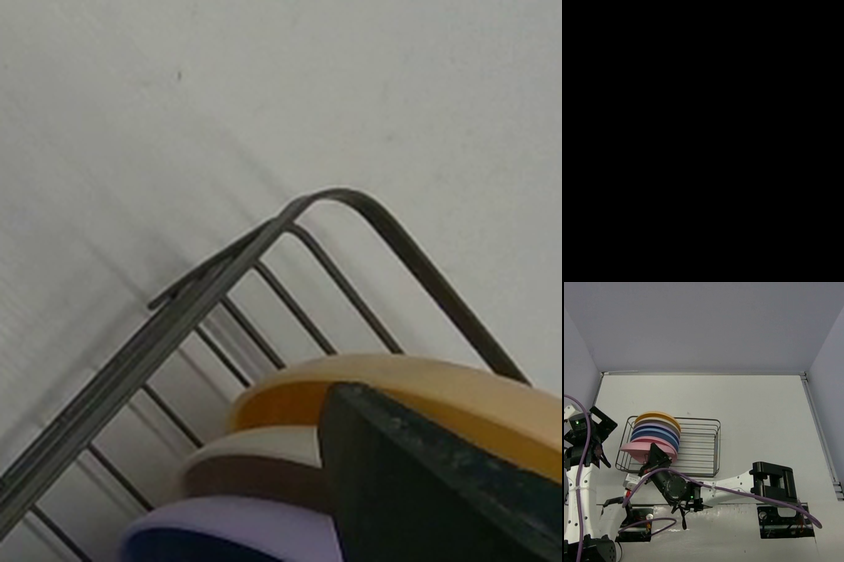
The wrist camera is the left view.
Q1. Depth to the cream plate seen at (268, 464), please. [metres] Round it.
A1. Roughly 0.27m.

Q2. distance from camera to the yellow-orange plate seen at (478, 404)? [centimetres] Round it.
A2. The camera is 25cm from the yellow-orange plate seen at (478, 404).

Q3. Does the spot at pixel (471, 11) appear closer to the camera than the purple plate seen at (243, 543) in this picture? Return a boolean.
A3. false

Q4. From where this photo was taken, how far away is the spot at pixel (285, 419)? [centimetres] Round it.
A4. Roughly 30cm.

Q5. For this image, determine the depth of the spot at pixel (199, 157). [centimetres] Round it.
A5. About 39cm.

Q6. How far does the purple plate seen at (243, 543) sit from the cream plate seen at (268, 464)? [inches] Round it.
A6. My estimate is 1in.

